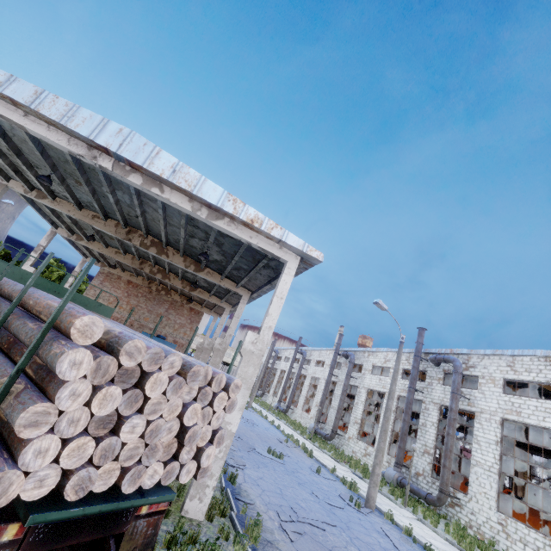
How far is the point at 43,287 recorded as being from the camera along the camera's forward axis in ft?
23.7

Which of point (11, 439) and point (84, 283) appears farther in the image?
point (84, 283)

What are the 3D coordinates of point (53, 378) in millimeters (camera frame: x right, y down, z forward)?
(-2401, 1114, 2984)

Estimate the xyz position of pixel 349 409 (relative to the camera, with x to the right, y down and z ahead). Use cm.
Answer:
(1576, 2834, 5831)

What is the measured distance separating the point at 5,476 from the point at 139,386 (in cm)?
135

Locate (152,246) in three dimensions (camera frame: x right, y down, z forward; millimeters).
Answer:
(-6666, -1567, 14969)

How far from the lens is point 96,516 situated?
362cm

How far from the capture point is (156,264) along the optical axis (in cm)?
2067

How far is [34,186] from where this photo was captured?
13.6 m

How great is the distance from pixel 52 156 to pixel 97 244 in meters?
10.3

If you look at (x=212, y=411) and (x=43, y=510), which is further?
(x=212, y=411)

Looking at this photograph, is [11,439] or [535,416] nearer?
[11,439]

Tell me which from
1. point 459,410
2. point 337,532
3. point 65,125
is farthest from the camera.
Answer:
point 459,410

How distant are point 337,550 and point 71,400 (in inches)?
381

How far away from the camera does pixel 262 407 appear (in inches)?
1642

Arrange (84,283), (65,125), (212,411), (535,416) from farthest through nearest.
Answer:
(84,283)
(535,416)
(65,125)
(212,411)

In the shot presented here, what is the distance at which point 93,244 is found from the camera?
765 inches

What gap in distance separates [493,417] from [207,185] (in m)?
22.5

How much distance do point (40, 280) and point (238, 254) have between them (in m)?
6.35

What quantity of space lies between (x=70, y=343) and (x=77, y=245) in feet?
79.4

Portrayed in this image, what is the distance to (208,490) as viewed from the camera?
725 cm

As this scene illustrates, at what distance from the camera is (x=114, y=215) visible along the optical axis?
14.1m

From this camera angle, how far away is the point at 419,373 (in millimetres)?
33594
